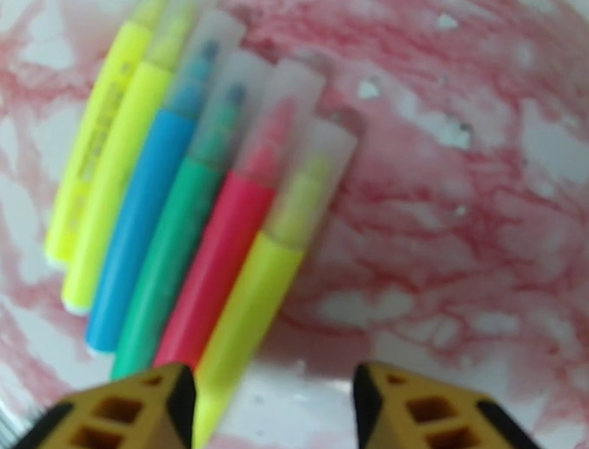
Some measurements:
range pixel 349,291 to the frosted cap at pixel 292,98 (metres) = 0.060
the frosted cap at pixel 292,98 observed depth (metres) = 0.101
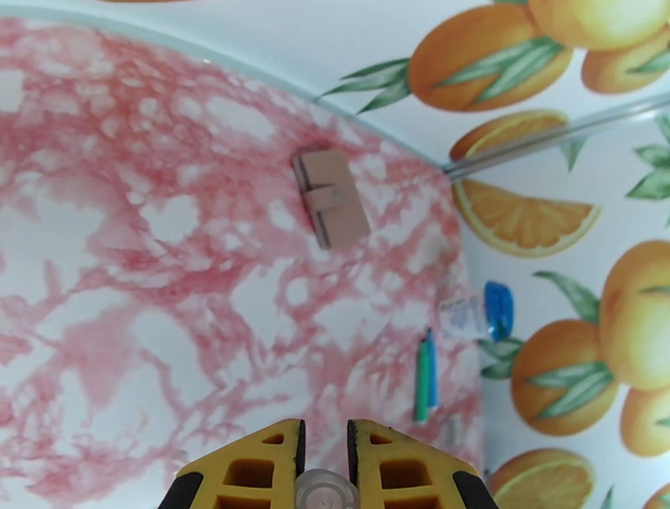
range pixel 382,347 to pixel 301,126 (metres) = 0.274
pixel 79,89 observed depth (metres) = 0.196
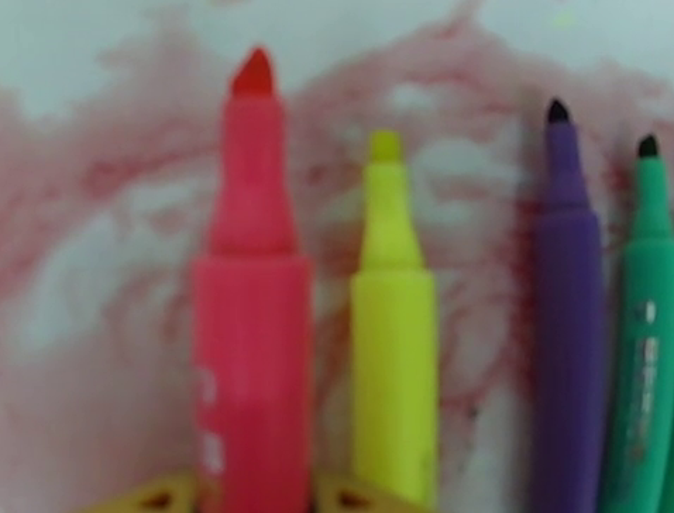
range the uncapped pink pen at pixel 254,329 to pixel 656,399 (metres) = 0.095
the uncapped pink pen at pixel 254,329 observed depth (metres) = 0.067
